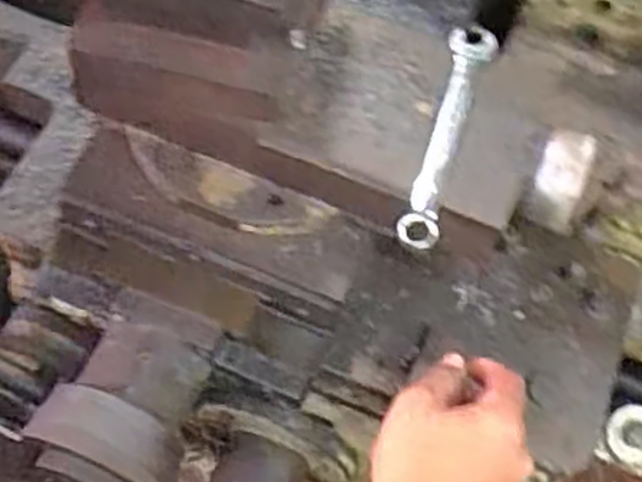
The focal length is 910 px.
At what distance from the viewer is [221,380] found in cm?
66.8

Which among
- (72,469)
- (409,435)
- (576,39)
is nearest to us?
(409,435)

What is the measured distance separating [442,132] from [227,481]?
37.2 centimetres

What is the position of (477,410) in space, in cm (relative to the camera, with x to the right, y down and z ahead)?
(9.1, 9.8, 52.9)

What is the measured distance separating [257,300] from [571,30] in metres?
0.342

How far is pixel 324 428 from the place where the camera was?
75.6 cm

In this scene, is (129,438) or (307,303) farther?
(307,303)

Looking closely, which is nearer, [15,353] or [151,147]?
[151,147]

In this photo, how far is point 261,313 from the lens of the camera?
0.667 meters

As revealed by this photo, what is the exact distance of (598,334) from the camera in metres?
0.687

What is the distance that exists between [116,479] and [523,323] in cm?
31.4

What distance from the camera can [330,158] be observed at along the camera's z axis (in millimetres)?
600

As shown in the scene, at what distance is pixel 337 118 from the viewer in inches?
24.24

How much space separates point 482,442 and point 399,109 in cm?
22.5

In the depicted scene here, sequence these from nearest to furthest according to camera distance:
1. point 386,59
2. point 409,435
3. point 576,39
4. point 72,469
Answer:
point 409,435 < point 72,469 < point 386,59 < point 576,39

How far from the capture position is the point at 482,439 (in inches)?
20.41

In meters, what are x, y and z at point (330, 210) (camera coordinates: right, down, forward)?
(0.007, -0.022, 0.641)

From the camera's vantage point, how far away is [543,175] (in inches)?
23.54

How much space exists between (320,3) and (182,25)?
117 millimetres

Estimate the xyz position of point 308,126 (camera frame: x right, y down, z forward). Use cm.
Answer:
(-0.8, -7.7, 61.1)

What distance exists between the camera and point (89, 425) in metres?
0.591

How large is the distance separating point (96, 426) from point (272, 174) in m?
0.206

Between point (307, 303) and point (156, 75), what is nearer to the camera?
point (156, 75)
